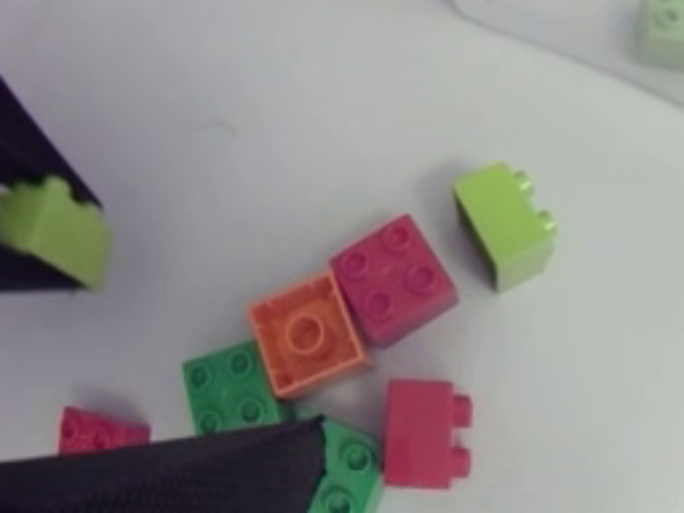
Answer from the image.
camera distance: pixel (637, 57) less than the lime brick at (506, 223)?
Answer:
Nope.
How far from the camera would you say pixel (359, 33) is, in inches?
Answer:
Close to 10.1 inches.
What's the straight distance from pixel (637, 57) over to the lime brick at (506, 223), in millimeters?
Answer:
Just about 108 millimeters.
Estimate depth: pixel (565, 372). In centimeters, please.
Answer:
Looks like 19.1 centimeters.
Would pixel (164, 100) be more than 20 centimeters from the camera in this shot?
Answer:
Yep.
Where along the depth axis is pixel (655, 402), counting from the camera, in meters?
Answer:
Maybe 0.180 meters.
